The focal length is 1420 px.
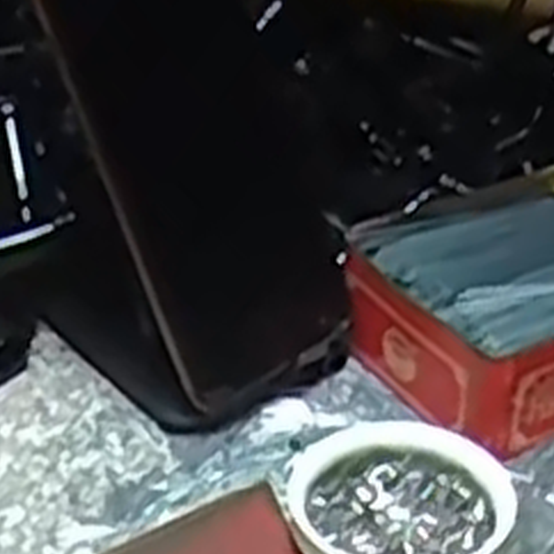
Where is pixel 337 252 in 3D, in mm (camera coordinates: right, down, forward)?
(24, -9, 553)

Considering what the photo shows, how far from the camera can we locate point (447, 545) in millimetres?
459

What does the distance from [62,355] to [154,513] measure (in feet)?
0.341

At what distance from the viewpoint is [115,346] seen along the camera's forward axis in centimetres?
56.5

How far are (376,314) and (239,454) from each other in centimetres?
7.8

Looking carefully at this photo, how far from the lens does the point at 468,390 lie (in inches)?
19.73

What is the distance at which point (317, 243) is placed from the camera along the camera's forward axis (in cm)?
55.0

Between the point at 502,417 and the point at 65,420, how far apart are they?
6.42 inches

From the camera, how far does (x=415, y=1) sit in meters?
0.752

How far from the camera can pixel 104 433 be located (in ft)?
1.728

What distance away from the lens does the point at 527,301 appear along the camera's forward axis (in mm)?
541

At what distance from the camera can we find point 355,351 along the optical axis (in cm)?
56.9

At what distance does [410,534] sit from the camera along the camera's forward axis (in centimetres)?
47.0

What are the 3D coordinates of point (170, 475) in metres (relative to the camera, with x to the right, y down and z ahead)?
(-0.038, 0.071, 0.504)

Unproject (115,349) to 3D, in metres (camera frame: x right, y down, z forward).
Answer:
(-0.064, 0.029, 0.564)
